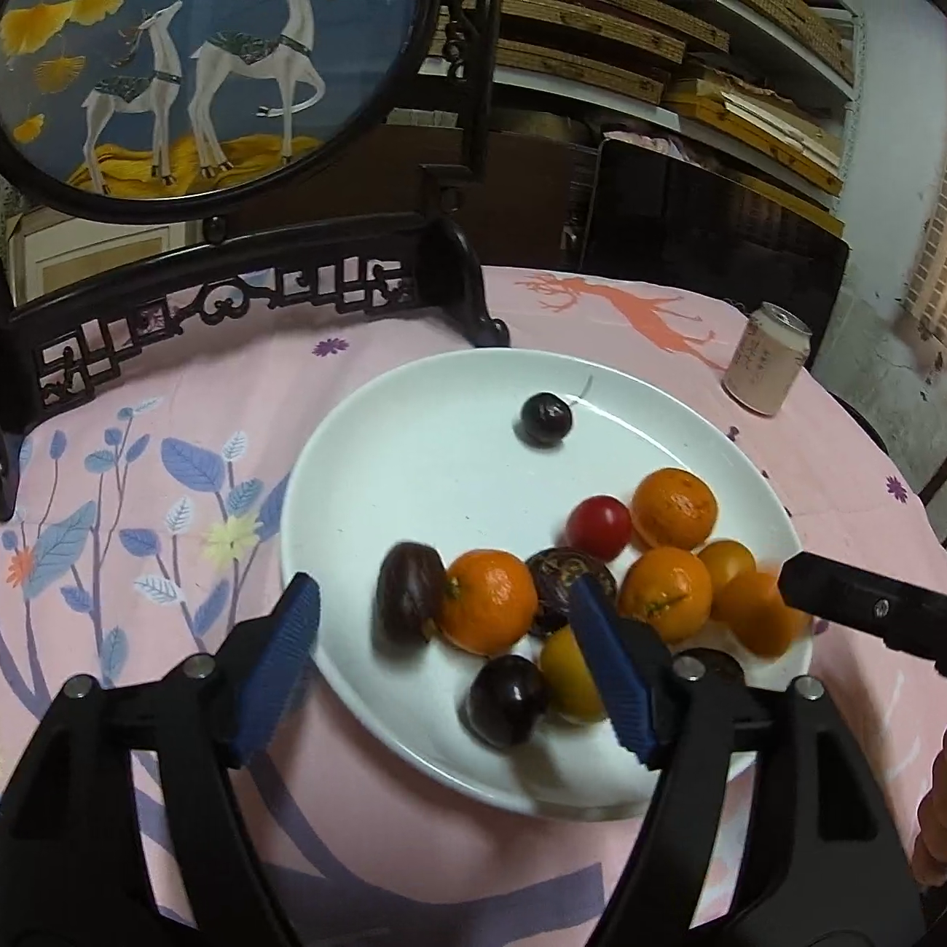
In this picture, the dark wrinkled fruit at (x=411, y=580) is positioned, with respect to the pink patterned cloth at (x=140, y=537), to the right.
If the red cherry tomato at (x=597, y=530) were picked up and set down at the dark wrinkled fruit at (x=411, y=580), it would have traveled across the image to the left.
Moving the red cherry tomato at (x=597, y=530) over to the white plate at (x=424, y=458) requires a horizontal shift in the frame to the left.
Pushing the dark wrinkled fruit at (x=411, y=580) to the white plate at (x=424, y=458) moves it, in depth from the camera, farther
